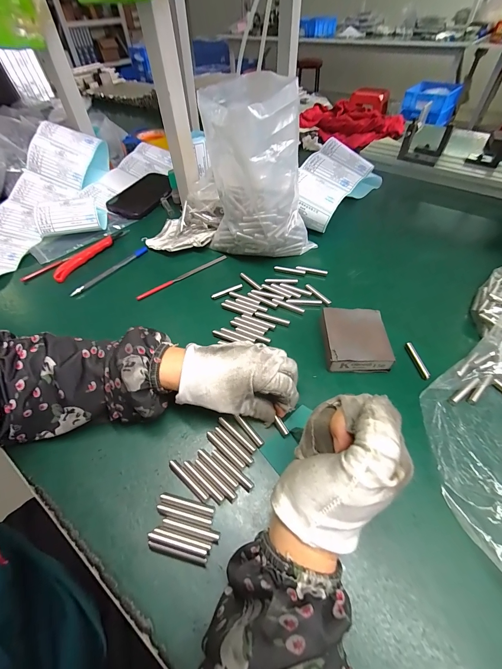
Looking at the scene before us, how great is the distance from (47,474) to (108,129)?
81.4 cm

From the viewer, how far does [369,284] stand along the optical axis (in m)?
0.436

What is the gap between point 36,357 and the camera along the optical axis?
26.4 centimetres

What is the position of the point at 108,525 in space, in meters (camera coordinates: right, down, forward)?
(-0.117, 0.157, 0.237)

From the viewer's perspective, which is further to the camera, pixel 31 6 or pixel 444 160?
pixel 444 160

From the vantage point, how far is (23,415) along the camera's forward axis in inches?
10.15

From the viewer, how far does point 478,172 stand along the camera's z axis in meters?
0.631

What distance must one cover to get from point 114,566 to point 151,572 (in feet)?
0.099

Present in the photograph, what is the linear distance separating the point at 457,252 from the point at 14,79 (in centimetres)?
187.1

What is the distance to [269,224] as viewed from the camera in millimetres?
411

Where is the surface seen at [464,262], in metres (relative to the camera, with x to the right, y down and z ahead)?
(0.356, -0.119, 0.481)

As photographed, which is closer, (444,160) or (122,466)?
(122,466)

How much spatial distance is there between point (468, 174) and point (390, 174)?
0.161 meters

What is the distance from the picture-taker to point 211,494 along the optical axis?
0.819ft

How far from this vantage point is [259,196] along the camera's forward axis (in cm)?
44.1

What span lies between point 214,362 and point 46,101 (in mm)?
1822

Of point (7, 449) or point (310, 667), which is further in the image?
point (7, 449)

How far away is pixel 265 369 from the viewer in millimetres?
266

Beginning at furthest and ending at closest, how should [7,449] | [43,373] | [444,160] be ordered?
[444,160], [7,449], [43,373]

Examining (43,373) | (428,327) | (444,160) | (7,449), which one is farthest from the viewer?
(444,160)

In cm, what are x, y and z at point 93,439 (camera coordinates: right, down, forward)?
(-15.5, 10.3, 28.6)

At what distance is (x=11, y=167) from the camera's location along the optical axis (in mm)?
577

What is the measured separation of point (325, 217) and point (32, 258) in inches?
19.79
